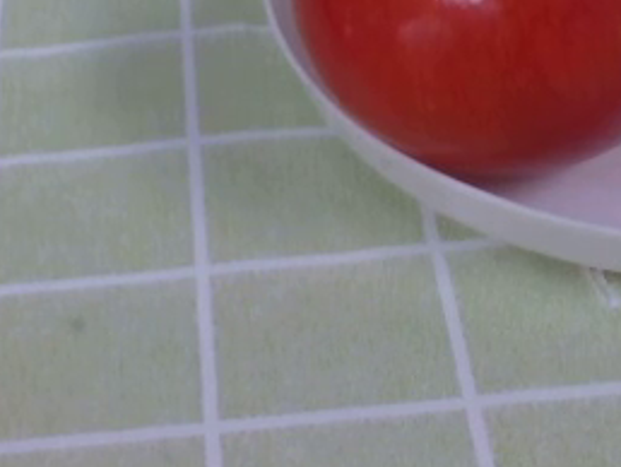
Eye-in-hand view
camera-to-spot at <352, 427> distance (centimeters)	27.1
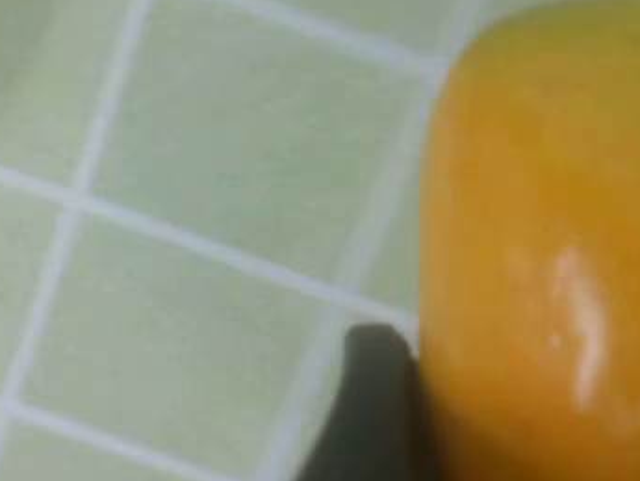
camera-to-green checked bench at <80, 114> distance (centimeters)	19.6
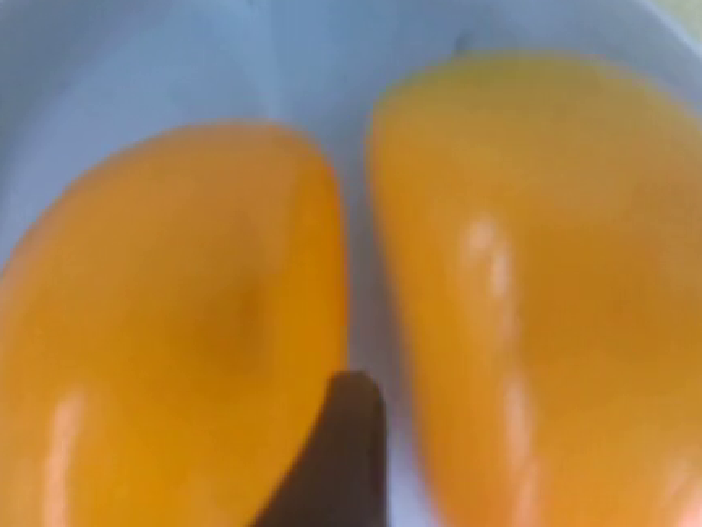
camera-to-spot at <469, 137> distance (centimeters)	15.6
